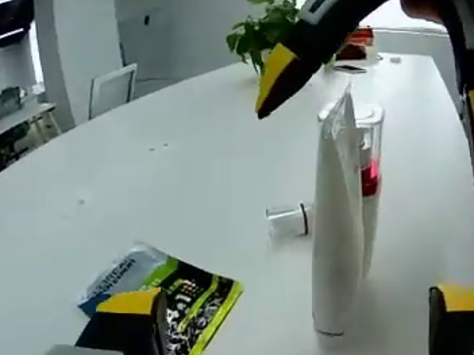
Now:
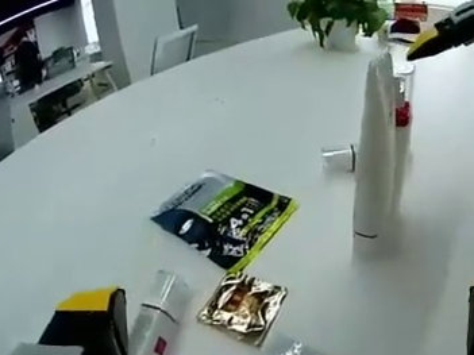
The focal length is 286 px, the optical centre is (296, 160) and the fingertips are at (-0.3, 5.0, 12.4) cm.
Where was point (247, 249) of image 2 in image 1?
[188, 349]
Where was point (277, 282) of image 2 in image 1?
out of view
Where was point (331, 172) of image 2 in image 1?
[279, 238]
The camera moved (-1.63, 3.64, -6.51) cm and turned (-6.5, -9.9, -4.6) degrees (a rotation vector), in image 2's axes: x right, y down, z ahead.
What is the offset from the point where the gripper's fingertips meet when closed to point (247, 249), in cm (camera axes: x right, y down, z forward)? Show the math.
Match in image 1: (188, 349)
Lens distortion: too large to triangulate
Depth ≈ 28.1 cm
Right of the camera ≈ -5.0 cm
Down from the camera ≈ 9.1 cm
Offset = (right, down, depth) − fingertips = (-5.0, 9.1, 28.1) − (-0.3, 5.0, 12.4) = (-4.7, 4.1, 15.7) cm
Between the fingers? no
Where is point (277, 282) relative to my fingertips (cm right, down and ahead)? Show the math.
Match in image 1: out of view, so can't triangulate
Depth ≈ 24.5 cm
Right of the camera ≈ -1.8 cm
Down from the camera ≈ 11.2 cm
Offset = (right, down, depth) − fingertips = (-1.8, 11.2, 24.5) − (-0.3, 5.0, 12.4) = (-1.5, 6.2, 12.1) cm
Between the fingers? no
